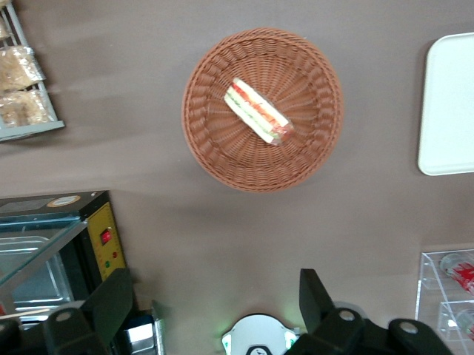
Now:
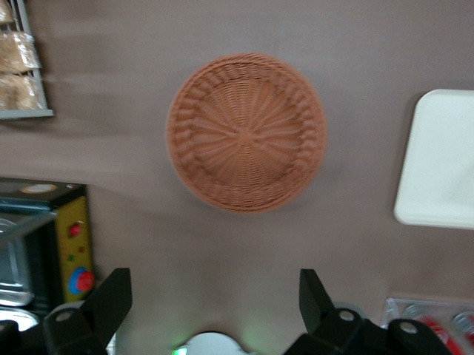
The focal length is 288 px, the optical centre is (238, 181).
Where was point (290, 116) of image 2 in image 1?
[303, 87]
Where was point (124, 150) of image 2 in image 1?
[141, 149]
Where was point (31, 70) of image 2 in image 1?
[36, 83]
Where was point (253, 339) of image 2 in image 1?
[295, 315]
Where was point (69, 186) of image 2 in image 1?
[92, 194]
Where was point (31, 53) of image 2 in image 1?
[33, 66]
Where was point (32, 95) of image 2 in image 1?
[41, 108]
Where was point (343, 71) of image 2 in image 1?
[349, 32]
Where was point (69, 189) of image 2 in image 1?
[94, 197]
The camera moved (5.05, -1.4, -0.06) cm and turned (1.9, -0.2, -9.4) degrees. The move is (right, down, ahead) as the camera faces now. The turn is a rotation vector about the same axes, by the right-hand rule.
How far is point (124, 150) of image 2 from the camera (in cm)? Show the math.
Match in image 1: (141, 149)
Lens distortion: small
Without the rotation = (141, 149) rotated by (-1.9, 0.2, 9.4) degrees = (148, 143)
Shift in x = 148 - 124 = 24 px
Pixels from centre = 148 - 238 = -90 px
Depth = (focal length * move right - pixels from centre * move ahead) / shift = (288 * 5.05 - (-90) * (-0.06)) / 24 = (1454.4 - 5.4) / 24 = 1449 / 24 = 60.4 cm
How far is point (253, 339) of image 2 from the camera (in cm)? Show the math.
Match in image 1: (295, 315)
Lens distortion: small
Without the rotation = (295, 315) rotated by (-1.9, 0.2, 9.4) degrees = (273, 335)
Shift in x = 273 - 253 = 20 px
Pixels from centre = 273 - 238 = 35 px
Depth = (focal length * move right - pixels from centre * move ahead) / shift = (288 * 5.05 - 35 * (-0.06)) / 20 = (1454.4 - (-2.1)) / 20 = 1456.5 / 20 = 72.8 cm
